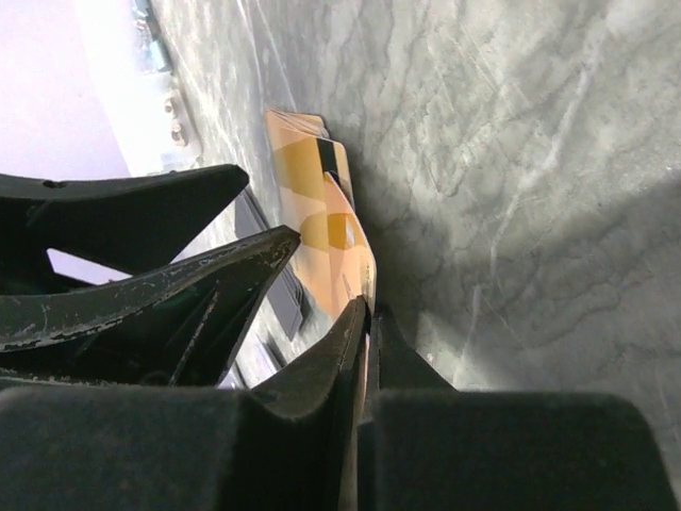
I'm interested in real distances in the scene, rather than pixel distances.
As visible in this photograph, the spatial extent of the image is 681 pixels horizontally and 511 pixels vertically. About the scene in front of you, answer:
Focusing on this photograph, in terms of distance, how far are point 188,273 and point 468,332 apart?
0.352 feet

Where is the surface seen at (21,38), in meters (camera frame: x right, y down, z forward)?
(-0.331, -0.226, 0.515)

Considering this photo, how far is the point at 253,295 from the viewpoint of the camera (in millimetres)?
204

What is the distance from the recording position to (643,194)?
0.230 ft

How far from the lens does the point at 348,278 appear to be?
0.175 meters

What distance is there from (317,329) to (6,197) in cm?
15.2

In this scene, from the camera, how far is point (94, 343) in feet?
0.559

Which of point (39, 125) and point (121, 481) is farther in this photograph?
point (39, 125)

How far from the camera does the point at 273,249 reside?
19.8cm

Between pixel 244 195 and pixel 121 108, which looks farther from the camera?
pixel 121 108

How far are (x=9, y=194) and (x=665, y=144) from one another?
0.225m

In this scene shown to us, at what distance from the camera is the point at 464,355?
0.136 m

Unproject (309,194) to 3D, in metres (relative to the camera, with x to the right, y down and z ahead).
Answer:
(-0.012, -0.024, 0.187)

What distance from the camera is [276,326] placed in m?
0.363

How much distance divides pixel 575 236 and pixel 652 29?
0.124ft

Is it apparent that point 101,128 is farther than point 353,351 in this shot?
Yes

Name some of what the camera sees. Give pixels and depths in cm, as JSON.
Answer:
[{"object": "top orange card", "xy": [339, 240], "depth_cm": 17.2}]

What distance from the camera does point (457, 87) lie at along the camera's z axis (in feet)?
0.330
